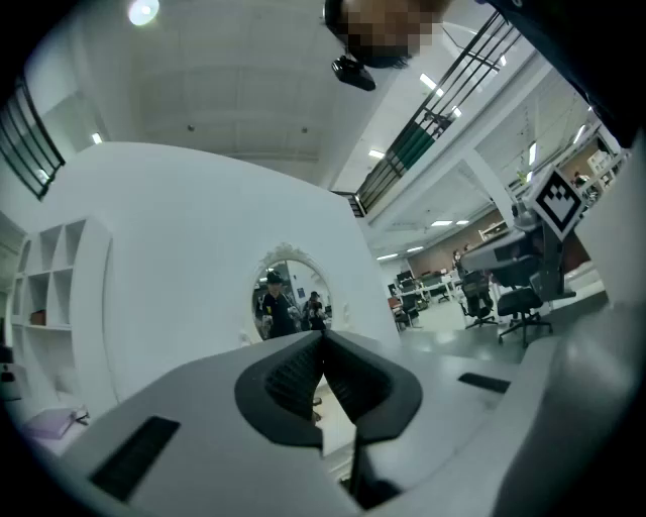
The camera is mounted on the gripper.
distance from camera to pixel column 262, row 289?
Approx. 84.2 cm
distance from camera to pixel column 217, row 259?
Approx. 80.5 cm
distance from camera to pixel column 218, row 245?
Approx. 83.0 cm
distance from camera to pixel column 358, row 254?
Approx. 119.1 cm
